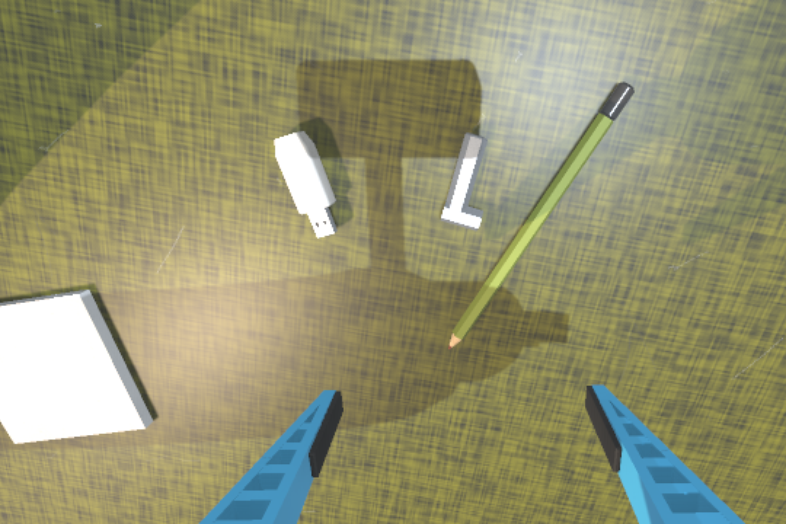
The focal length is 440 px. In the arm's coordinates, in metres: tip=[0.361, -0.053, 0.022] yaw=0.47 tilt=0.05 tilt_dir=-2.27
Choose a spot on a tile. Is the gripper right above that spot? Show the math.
Tile: at (60, 371)
Spot straight below the gripper: (468, 312)
Gap right in the picture ≈ -0.211 m
Gap up in the picture ≈ -0.034 m
Picture right, in the arm's axes = (cos(yaw), sin(yaw)) = (cos(0.47), sin(0.47)) = (0.892, 0.453)
Picture up, in the arm's axes = (-sin(yaw), cos(yaw)) = (-0.453, 0.892)
Move = gap right × picture right + gap up × picture up = -0.211 × (0.892, 0.453) + (-0.034) × (-0.453, 0.892) = (-0.173, -0.126) m
Goal = tip + move = (0.361, -0.053) + (-0.173, -0.126) = (0.188, -0.179) m
Distance to move = √((-0.173)² + (-0.126)²) = 0.214 m
Lined up (within 0.02 m)? 0.214 ≥ 0.02, so no
